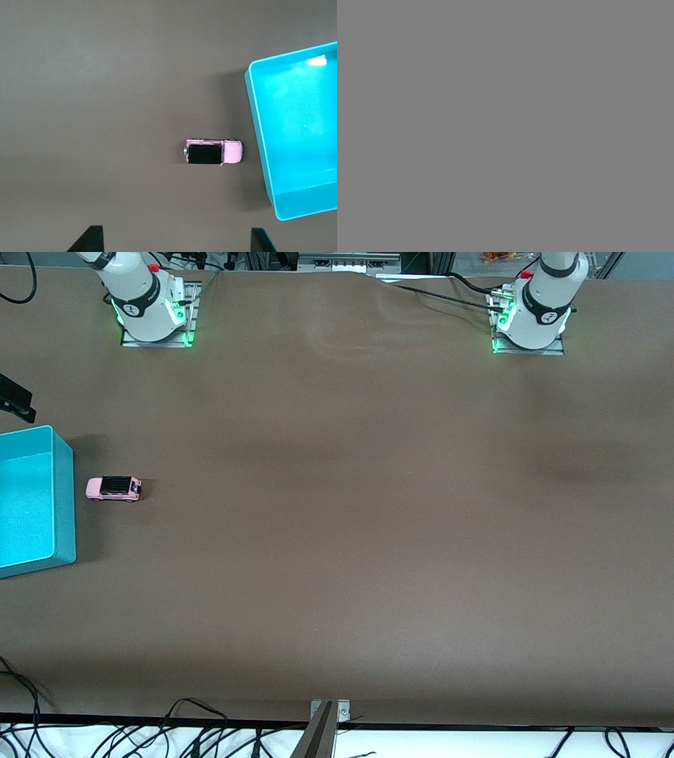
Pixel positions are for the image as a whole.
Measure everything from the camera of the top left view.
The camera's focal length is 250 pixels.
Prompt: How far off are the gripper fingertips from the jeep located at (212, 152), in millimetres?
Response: ~384 millimetres

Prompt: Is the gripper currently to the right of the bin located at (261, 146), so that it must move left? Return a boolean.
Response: false

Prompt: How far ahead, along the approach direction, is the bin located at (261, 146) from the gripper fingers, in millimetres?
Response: ~357 millimetres

